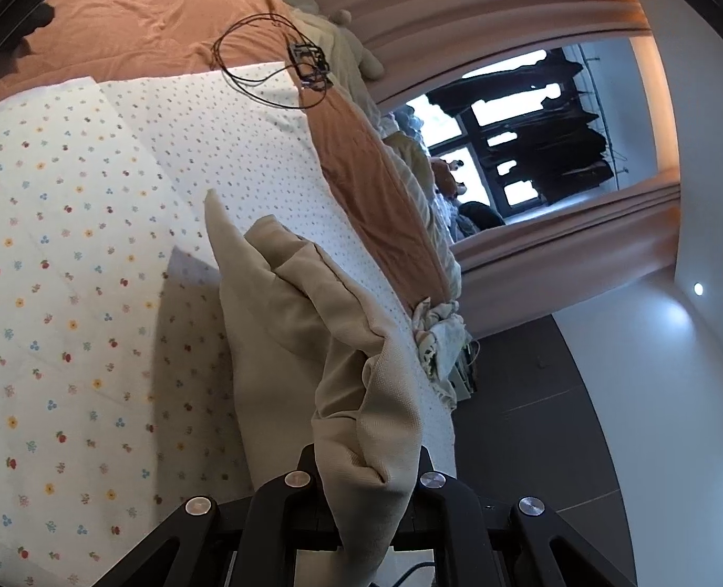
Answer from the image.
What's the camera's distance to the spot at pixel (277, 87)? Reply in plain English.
The spot at pixel (277, 87) appears at a camera distance of 24.0 in.
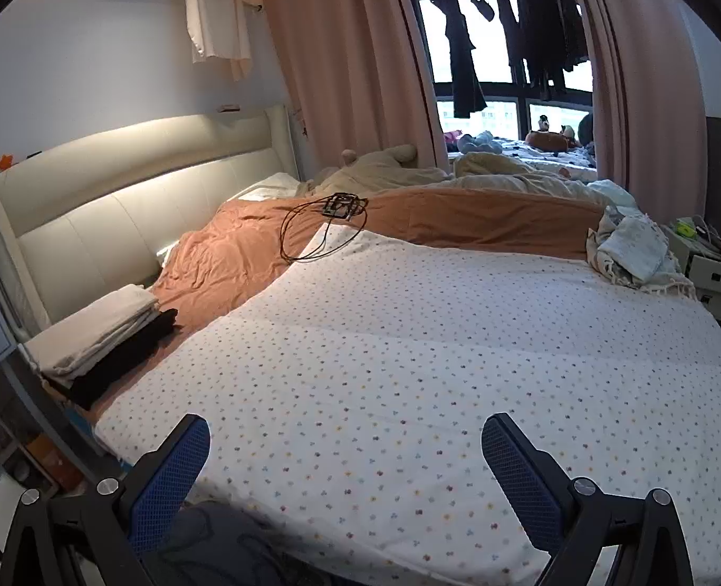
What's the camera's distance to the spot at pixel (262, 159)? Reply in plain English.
The spot at pixel (262, 159) appears at a camera distance of 67.6 in.
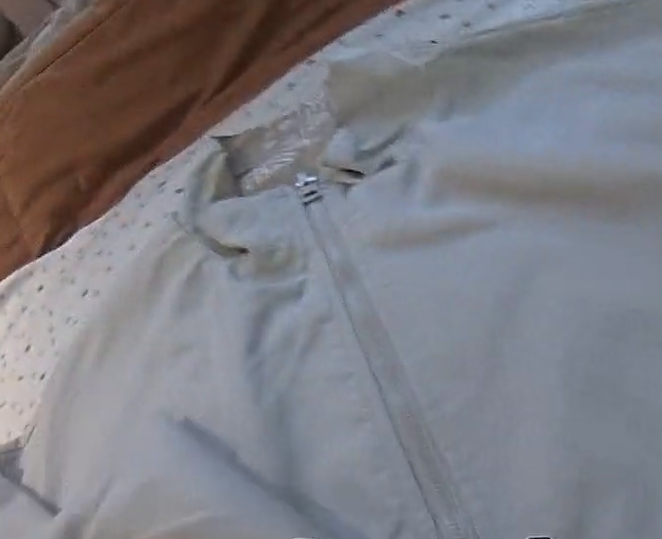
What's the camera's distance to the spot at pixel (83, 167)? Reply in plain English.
The spot at pixel (83, 167) appears at a camera distance of 22.7 in.
